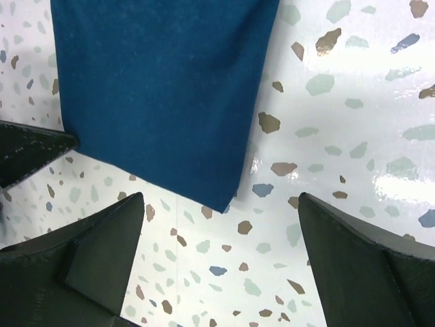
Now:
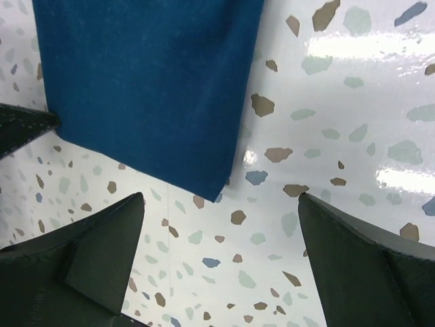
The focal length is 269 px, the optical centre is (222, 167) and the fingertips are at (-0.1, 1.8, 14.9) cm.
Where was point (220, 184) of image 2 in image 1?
[228, 196]
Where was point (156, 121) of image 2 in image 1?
[167, 136]
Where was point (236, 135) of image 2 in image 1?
[244, 150]
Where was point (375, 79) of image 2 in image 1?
[374, 101]
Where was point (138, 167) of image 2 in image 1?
[149, 179]
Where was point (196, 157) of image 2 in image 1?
[206, 170]
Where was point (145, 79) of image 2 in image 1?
[158, 96]
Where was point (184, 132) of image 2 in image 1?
[194, 147]
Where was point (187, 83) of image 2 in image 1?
[199, 102]
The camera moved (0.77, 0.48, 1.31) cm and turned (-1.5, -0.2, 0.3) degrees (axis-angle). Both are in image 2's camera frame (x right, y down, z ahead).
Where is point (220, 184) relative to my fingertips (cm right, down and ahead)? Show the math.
Match in image 1: (228, 196)
Lens distortion: small
Without the rotation = (228, 196) rotated by (1.5, 0.2, -0.3) degrees = (229, 189)
Disparity in x = 229 - 220 = 9 px, too small to triangulate
Depth by eye: about 22.2 cm
Right of the camera = (x - centre x) * depth / focal length = (220 - 222) * 22.2 / 269 = -0.2 cm
Down from the camera = (y - centre y) * depth / focal length = (184 - 167) * 22.2 / 269 = 1.4 cm
From the fingertips = (right, down, depth) - fingertips = (-0.2, 1.4, 22.2) - (-0.1, 1.8, 14.9) = (-0.1, -0.4, 7.3) cm
Between the fingers? no
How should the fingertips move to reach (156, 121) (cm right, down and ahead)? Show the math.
Match in image 1: (167, 136)
Lens distortion: small, but the parallax is too slight for a reliable depth
Depth by eye: about 23.1 cm
Right of the camera = (x - centre x) * depth / focal length = (156 - 222) * 23.1 / 269 = -5.7 cm
Down from the camera = (y - centre y) * depth / focal length = (121 - 167) * 23.1 / 269 = -4.0 cm
From the fingertips = (right, down, depth) - fingertips = (-5.7, -4.0, 23.1) - (-0.1, 1.8, 14.9) = (-5.6, -5.8, 8.2) cm
Between the fingers? no
